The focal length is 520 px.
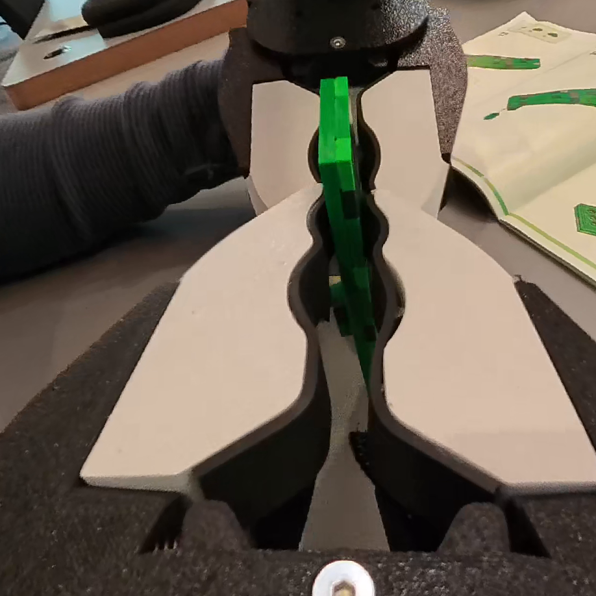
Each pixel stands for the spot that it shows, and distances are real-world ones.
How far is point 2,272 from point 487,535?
0.352 m

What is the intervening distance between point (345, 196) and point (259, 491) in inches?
2.25

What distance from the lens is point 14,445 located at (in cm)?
7.4

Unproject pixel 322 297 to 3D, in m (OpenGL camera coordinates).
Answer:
(0.006, 0.001, -0.108)

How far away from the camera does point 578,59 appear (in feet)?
1.018

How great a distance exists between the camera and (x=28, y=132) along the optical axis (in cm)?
30.9

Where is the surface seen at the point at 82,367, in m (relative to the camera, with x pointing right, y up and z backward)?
(-0.031, -0.009, -0.083)

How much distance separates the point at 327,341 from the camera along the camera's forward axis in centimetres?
23.1

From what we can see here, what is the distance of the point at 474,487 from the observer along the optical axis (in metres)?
0.065

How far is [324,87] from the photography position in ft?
0.368

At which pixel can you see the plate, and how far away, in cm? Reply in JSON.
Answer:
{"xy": [339, 150], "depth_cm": 9.9}

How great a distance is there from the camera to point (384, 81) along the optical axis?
7.14 inches

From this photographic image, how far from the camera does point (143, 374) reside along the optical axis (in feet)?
0.266
